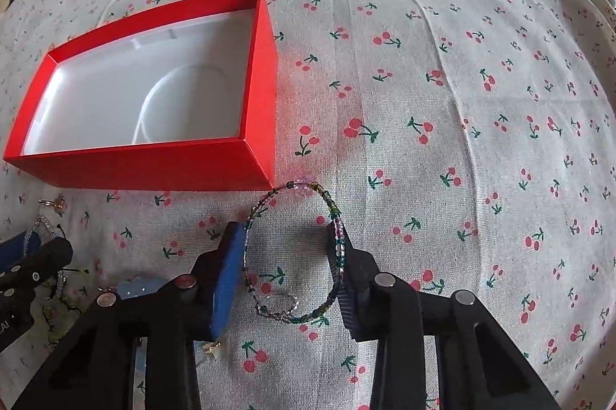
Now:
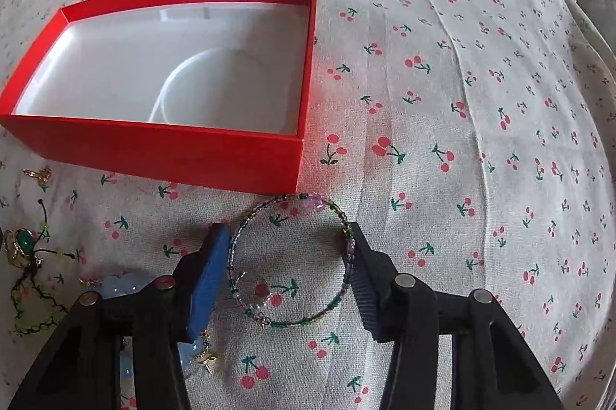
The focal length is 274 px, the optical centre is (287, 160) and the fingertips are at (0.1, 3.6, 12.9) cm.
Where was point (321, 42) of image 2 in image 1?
[287, 37]
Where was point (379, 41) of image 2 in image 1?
[345, 25]
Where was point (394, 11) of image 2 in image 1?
out of view
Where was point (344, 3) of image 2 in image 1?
out of view
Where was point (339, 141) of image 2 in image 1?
[311, 132]
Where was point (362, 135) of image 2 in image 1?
[333, 121]
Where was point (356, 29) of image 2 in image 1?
[321, 17]
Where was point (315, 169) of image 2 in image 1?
[290, 161]
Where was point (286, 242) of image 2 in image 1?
[268, 231]
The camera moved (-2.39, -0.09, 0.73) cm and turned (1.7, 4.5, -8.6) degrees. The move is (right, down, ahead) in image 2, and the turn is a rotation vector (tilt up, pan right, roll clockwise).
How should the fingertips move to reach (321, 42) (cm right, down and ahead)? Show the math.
In image 1: (287, 37)
Lens distortion: small
Corrected for the turn = (287, 37) rotated by (-1.7, -4.5, 8.6) degrees = (283, 46)
Shift in x = 283 - 321 = -38 px
Pixels from centre = 283 - 287 = -4 px
Depth = (focal length * move right - pixels from centre * move ahead) / shift = (274 * (-2.39) - (-4) * 0.73) / (-38) = (-654.86 - (-2.92)) / (-38) = -651.94 / (-38) = 17.2 cm
Right of the camera ≈ 2.2 cm
Down from the camera ≈ -8.0 cm
From the fingertips = (right, down, depth) - fingertips = (2.2, -8.0, 17.2) - (0.1, 3.6, 12.9) = (2.1, -11.6, 4.3) cm
Between the fingers? no
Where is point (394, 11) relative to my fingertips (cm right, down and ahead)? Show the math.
In image 1: out of view, so can't triangulate
Depth by eye ≈ 18.4 cm
Right of the camera ≈ 8.6 cm
Down from the camera ≈ -12.0 cm
From the fingertips = (right, down, depth) - fingertips = (8.6, -12.0, 18.4) - (0.1, 3.6, 12.9) = (8.5, -15.6, 5.5) cm
Between the fingers? no
